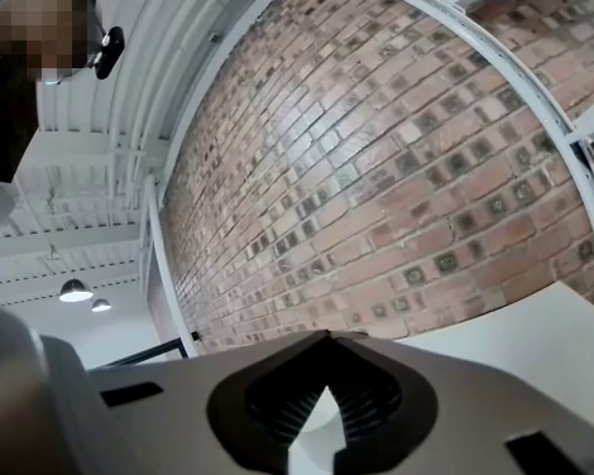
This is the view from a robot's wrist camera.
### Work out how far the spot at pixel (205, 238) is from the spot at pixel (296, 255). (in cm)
About 77.1 centimeters.

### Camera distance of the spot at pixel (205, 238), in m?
Estimated at 1.164 meters.

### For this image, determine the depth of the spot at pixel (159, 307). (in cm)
Approximately 312.4 centimeters.

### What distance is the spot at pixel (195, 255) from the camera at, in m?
The depth is 1.336 meters.

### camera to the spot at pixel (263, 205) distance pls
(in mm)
737 millimeters or so.

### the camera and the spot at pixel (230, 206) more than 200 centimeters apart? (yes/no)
no

